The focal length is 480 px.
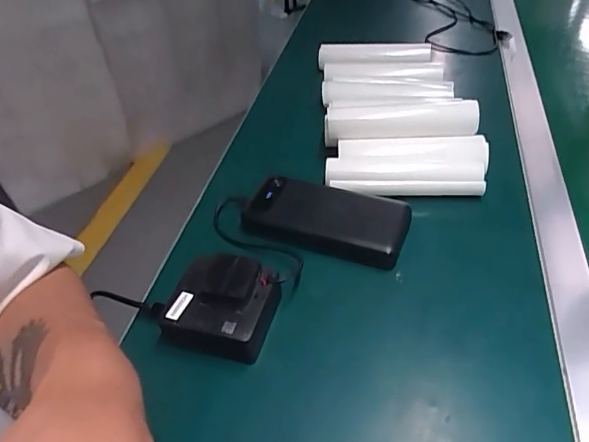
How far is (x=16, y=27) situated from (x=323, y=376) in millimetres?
1187

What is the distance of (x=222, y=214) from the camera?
500 millimetres

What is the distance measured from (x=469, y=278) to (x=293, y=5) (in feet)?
8.275

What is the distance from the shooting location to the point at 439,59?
65.7 centimetres

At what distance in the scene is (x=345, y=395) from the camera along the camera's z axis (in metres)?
0.359

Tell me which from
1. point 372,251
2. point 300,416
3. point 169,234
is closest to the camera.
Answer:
point 300,416

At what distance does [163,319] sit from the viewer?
376 mm

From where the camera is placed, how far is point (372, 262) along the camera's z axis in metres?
0.432

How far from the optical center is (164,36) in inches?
57.71

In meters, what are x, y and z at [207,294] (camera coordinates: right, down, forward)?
(-0.067, 0.057, 0.380)

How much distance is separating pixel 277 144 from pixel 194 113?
3.151 feet

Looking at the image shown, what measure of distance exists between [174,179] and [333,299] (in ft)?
4.894

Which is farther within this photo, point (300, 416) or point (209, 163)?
point (209, 163)

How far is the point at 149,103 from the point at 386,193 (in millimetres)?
1286

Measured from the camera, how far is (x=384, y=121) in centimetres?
50.1

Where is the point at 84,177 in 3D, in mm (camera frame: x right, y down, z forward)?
(-724, -151, 1733)

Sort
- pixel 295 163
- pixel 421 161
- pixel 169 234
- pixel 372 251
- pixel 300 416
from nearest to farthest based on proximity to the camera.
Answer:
pixel 300 416 < pixel 372 251 < pixel 421 161 < pixel 295 163 < pixel 169 234

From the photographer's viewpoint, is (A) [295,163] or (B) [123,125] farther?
(B) [123,125]

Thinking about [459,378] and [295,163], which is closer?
[459,378]

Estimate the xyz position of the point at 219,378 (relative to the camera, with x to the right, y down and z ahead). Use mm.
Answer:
(-57, 121, 375)

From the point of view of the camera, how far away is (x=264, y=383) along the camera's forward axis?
14.56 inches

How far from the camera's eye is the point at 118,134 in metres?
1.642

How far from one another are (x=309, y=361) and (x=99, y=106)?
1379 mm
